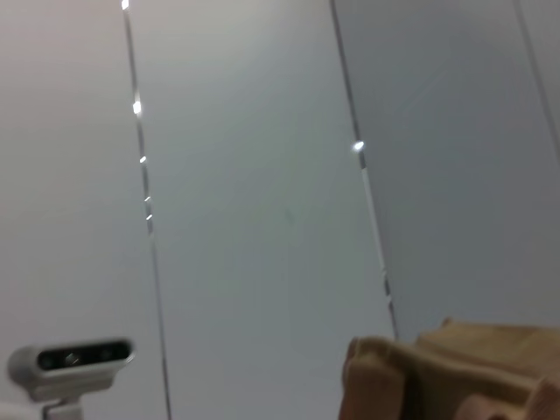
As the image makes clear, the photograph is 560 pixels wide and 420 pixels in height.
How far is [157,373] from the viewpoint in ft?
2.651

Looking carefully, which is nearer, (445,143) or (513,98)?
(513,98)

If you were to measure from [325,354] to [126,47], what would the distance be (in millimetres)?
618

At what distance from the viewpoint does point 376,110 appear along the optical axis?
3.188 ft

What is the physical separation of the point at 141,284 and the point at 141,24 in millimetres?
444

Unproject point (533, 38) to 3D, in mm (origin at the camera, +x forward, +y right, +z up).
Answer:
(693, 321, 225)

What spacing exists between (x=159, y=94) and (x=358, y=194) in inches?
15.57

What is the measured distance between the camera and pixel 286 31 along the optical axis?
1008 millimetres

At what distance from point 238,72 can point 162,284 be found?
1.318 feet

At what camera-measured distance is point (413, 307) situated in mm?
909

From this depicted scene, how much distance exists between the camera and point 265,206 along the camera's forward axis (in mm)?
922

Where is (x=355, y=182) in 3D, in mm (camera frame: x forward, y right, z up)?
(990, 131, 54)

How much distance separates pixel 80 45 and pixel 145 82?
0.378ft

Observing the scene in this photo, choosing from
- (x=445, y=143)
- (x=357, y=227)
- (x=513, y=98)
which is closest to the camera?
(x=513, y=98)

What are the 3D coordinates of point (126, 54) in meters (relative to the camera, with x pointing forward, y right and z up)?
(0.895, -0.267, 0.263)

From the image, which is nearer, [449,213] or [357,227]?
[449,213]

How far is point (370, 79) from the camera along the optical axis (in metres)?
0.982

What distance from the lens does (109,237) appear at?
826 millimetres

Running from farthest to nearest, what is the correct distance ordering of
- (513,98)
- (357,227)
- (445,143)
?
(357,227) → (445,143) → (513,98)

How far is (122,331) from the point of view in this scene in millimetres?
803

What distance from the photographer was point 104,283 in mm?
809

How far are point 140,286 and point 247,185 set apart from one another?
9.62 inches

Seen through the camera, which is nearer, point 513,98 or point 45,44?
point 513,98
